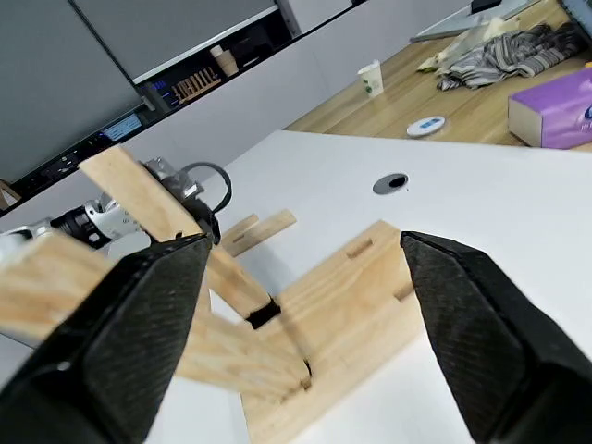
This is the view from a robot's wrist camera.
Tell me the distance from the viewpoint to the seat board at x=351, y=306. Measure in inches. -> 11.2 in, roughly.
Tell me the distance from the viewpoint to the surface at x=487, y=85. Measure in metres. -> Roughly 0.595 m.
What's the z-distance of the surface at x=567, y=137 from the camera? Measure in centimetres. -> Looks like 35.4 cm.
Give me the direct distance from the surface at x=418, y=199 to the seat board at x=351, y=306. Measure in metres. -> ~0.205 m
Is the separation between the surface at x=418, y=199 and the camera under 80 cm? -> Yes.
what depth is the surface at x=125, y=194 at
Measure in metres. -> It's roughly 0.243 m from the lens.
